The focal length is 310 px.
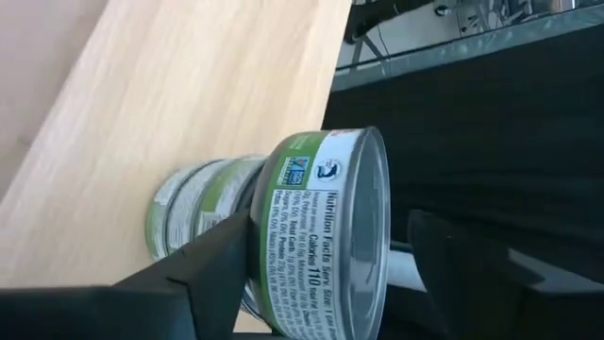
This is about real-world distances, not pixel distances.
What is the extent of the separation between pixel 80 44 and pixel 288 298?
0.179m

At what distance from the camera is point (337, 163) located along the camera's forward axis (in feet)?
0.317

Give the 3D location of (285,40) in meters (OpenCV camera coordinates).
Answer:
(-0.017, -0.122, 0.280)

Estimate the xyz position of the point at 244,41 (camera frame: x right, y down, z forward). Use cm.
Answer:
(-4.8, -10.7, 24.6)

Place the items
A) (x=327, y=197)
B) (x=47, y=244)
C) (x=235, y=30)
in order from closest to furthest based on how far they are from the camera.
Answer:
(x=327, y=197)
(x=47, y=244)
(x=235, y=30)

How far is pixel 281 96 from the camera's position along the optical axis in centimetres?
27.5

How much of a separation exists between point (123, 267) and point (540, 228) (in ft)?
3.239

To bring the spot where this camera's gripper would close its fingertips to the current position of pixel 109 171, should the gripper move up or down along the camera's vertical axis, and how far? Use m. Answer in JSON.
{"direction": "up", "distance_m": 0.019}

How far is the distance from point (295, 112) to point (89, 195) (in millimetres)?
178

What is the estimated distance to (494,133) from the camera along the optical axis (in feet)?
3.187

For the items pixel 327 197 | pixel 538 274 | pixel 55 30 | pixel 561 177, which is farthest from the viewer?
pixel 561 177

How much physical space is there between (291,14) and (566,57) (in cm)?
98.6

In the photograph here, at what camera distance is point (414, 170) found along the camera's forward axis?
1.135 metres

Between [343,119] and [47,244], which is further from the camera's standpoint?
[343,119]

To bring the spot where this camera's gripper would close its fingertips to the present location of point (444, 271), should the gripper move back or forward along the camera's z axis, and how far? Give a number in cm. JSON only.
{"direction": "back", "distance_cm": 2.7}

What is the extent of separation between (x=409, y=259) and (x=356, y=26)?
1682 mm

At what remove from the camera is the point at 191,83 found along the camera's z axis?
21.2cm

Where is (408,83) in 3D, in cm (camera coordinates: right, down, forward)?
(42.3, -36.1, 123.2)

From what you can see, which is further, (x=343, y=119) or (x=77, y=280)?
(x=343, y=119)

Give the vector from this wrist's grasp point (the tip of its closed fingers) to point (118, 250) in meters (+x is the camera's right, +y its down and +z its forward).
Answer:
(-0.118, 0.027, 0.066)

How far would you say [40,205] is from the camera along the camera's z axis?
5.98 inches

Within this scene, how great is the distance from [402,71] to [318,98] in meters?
1.088

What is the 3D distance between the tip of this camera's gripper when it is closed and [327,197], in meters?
0.021

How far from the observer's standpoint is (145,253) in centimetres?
18.6

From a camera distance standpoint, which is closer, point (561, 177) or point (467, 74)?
point (561, 177)

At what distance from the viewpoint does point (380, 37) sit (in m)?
2.279

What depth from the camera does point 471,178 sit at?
0.986 meters
